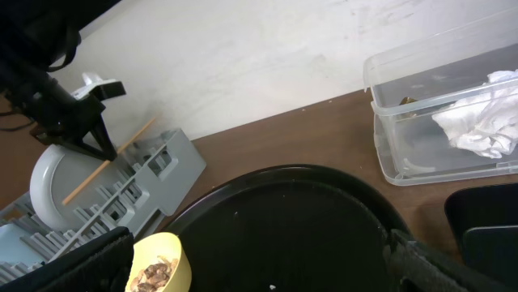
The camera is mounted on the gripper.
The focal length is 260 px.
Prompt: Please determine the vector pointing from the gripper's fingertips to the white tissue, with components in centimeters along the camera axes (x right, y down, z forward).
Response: 22.5, -5.5, 16.8

